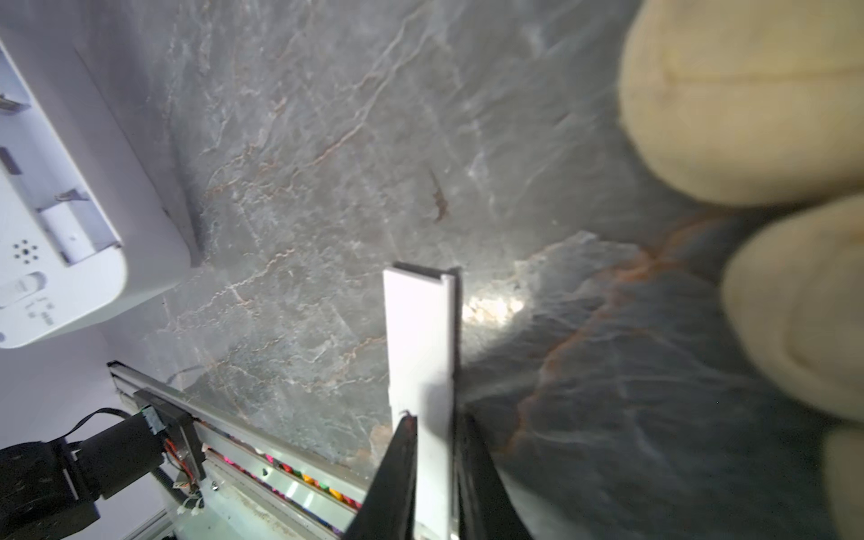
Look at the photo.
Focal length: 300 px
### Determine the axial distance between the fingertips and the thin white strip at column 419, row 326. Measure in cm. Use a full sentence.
Depth-wise, along the approach, the thin white strip at column 419, row 326 lies in front of the fingers by 1.3 centimeters.

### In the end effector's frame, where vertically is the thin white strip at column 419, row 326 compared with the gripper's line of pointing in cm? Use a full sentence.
In the gripper frame, the thin white strip at column 419, row 326's up/down displacement from the approach line is 2.9 centimeters up.

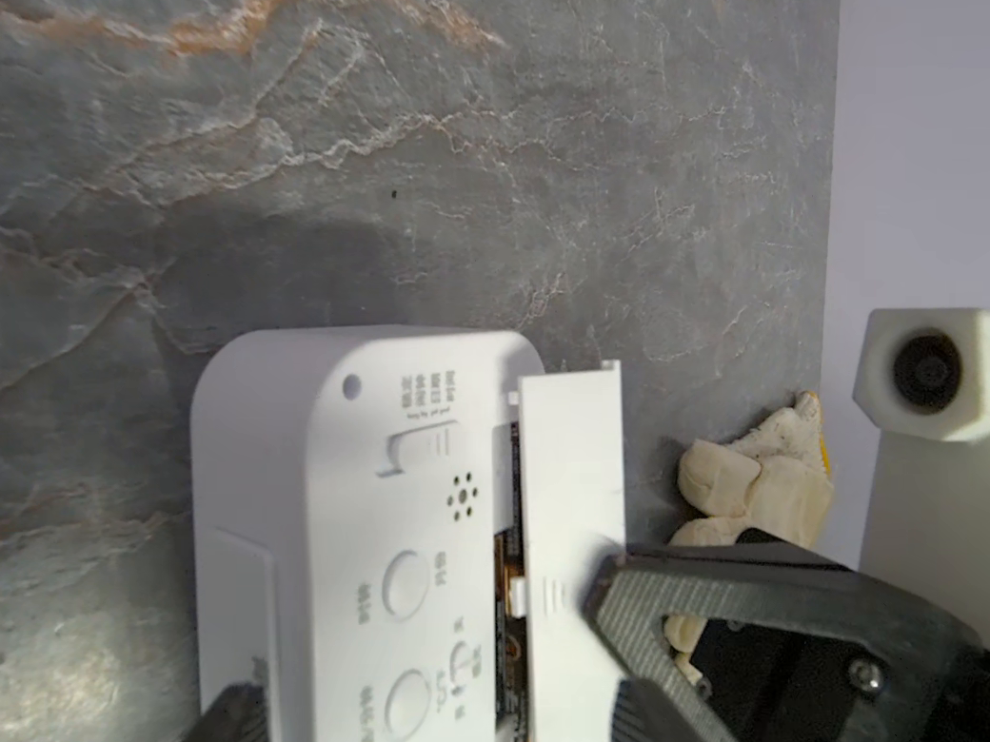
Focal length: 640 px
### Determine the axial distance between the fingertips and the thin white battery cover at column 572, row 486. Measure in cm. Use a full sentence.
Depth-wise, along the approach, the thin white battery cover lies in front of the fingers by 4.6 centimeters.

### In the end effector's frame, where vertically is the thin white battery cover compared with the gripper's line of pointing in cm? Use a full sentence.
In the gripper frame, the thin white battery cover's up/down displacement from the approach line is 0.5 centimeters up.

